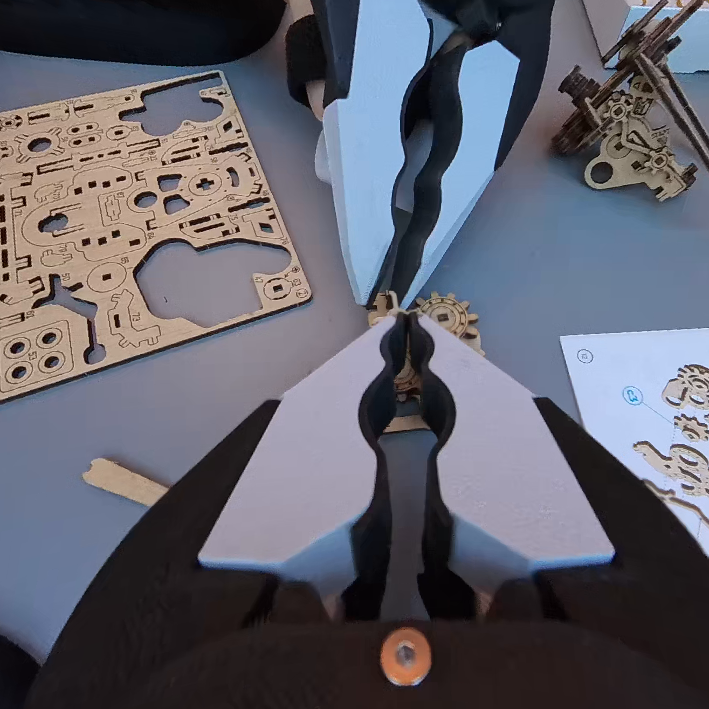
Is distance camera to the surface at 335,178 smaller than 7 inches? yes
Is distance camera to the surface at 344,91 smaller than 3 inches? no
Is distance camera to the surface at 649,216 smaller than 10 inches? yes
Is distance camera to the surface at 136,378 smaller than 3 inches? no
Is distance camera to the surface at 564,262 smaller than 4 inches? no
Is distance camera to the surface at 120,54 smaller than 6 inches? no
